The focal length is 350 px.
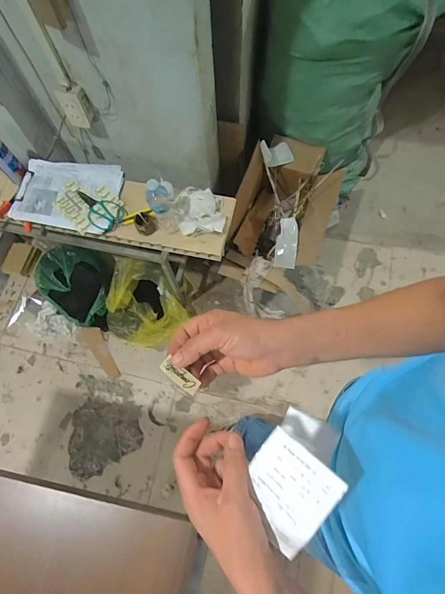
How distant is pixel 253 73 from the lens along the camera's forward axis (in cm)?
116.6

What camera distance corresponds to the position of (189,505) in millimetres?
342

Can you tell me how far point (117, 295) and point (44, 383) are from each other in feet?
1.616

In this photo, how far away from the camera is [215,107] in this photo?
44.35 inches

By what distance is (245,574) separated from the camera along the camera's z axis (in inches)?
12.23

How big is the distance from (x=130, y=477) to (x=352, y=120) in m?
1.604

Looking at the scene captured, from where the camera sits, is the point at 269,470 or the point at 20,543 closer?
the point at 269,470

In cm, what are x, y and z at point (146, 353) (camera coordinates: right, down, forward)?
(-32.3, 23.7, 146.6)

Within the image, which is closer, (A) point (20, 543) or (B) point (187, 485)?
(B) point (187, 485)

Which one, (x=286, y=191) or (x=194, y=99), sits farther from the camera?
(x=286, y=191)

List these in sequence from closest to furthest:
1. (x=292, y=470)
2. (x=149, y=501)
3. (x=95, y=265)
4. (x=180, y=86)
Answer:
(x=292, y=470) < (x=180, y=86) < (x=149, y=501) < (x=95, y=265)

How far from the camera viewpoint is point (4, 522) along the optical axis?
969mm

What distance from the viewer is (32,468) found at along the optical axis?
131.3cm

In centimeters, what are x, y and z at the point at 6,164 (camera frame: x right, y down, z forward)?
(-66.4, -40.8, 106.4)

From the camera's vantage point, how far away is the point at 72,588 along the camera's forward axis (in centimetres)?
97.8

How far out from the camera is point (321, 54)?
3.519ft

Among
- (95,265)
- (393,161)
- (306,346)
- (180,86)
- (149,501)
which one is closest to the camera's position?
(306,346)

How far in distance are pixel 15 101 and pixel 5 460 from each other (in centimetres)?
128.1

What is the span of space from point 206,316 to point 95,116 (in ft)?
3.184

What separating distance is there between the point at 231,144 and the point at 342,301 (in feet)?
2.569

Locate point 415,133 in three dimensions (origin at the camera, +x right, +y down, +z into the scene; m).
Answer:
(0.964, -0.813, 1.725)

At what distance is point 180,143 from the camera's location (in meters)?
1.105

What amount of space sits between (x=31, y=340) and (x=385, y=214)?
5.544ft
